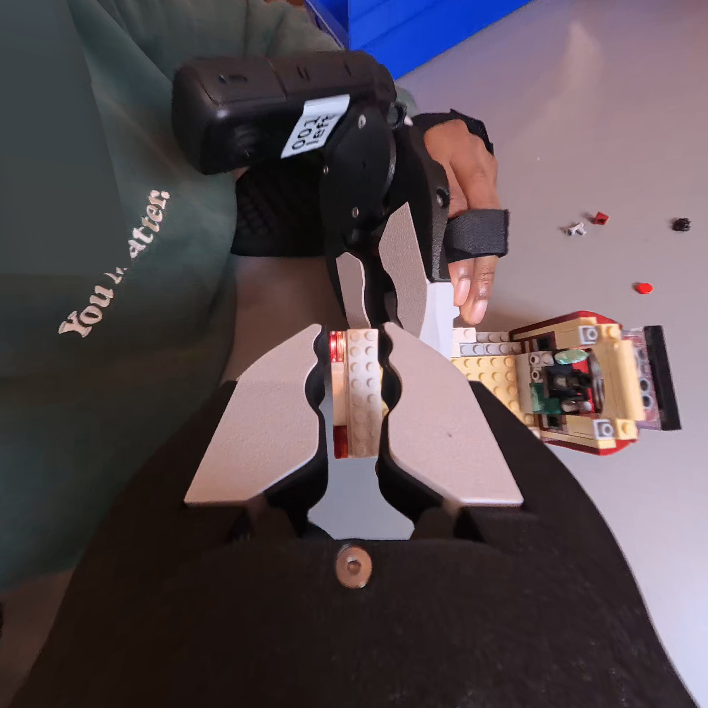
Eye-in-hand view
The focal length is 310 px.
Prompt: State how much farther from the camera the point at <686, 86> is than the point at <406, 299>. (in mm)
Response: 105

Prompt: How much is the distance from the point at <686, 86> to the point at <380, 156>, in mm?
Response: 324

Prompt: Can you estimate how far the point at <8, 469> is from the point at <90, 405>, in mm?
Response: 48

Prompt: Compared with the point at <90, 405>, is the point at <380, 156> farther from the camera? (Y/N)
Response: N.

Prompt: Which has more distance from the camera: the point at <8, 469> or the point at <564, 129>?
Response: point at <564, 129>

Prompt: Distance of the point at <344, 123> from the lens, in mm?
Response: 165

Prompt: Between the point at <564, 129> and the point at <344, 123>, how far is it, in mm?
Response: 248

